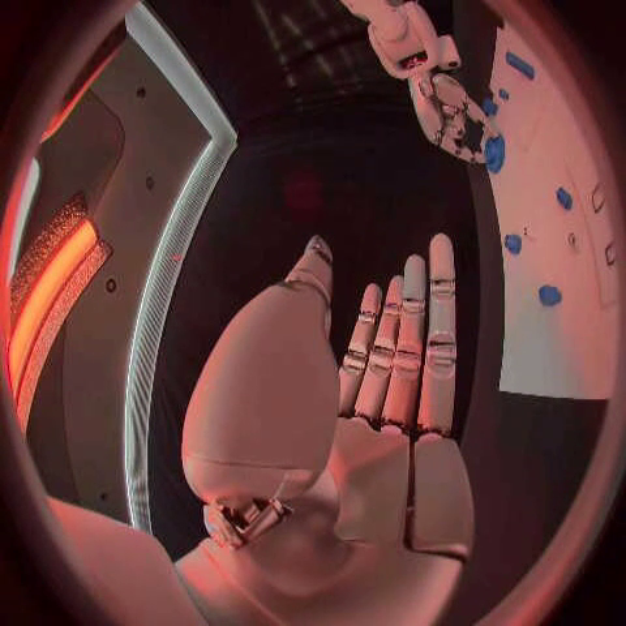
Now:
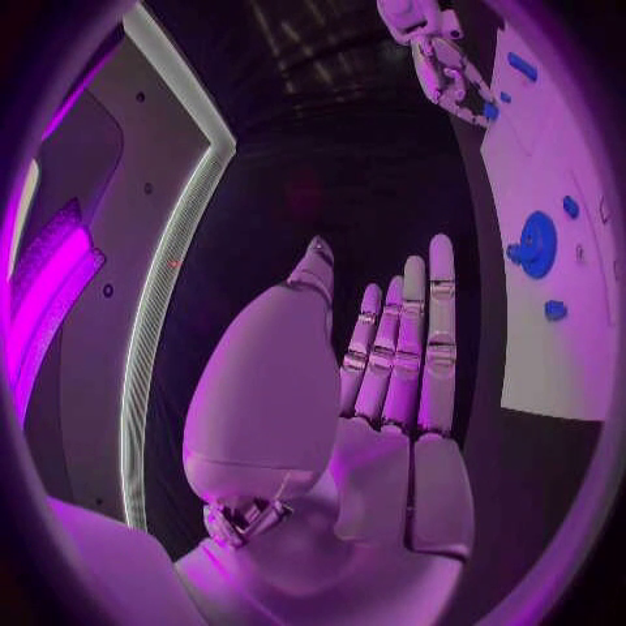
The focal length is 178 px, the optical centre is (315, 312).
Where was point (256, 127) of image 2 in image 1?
[256, 121]
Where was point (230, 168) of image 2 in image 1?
[231, 163]
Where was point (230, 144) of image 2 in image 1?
[231, 138]
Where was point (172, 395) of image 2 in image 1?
[175, 390]
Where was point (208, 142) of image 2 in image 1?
[209, 136]
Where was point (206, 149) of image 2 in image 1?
[207, 143]
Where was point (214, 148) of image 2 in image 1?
[215, 142]
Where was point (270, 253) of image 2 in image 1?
[272, 247]
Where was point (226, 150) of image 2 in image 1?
[227, 144]
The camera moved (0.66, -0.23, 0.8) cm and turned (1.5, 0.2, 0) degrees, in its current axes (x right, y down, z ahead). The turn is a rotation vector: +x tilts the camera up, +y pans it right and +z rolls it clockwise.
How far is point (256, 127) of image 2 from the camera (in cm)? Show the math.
Match in image 1: (256, 121)
Lens distortion: too large to triangulate
Depth ≈ 131.3 cm
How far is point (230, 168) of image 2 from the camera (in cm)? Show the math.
Match in image 1: (231, 163)
Lens distortion: too large to triangulate
Depth ≈ 130.7 cm
